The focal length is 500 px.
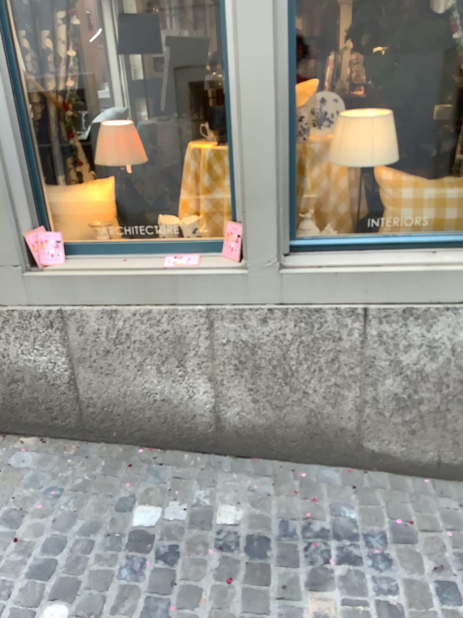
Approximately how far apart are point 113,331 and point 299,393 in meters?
0.83

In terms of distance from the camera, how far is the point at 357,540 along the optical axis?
1.88 meters

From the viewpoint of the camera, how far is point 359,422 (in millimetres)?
2162

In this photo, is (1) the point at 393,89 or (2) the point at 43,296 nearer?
(2) the point at 43,296

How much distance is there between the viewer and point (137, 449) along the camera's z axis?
2299 millimetres

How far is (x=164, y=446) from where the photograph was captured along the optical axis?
2309mm

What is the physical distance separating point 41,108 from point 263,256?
3.86 ft

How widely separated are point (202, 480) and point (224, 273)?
886 mm

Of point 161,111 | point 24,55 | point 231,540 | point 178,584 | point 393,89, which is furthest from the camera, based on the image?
point 161,111

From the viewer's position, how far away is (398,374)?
6.74ft

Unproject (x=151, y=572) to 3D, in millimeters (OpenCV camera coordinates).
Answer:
(-269, 925, 1729)

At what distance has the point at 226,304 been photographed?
2.04 m

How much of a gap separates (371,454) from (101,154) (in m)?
1.71

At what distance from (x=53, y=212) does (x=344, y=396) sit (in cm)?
150

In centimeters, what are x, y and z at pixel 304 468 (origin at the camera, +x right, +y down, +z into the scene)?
(32, 73, 222)

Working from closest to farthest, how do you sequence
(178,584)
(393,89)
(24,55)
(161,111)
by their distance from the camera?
(178,584)
(24,55)
(393,89)
(161,111)

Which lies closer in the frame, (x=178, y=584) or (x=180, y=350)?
(x=178, y=584)

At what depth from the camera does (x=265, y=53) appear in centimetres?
168

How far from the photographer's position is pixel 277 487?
83.0 inches

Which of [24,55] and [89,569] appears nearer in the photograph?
[89,569]

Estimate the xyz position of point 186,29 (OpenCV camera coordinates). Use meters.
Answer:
(-0.28, -1.73, 3.20)

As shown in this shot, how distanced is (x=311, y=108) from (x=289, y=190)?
2.41 ft

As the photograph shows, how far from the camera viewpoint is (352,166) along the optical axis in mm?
2016
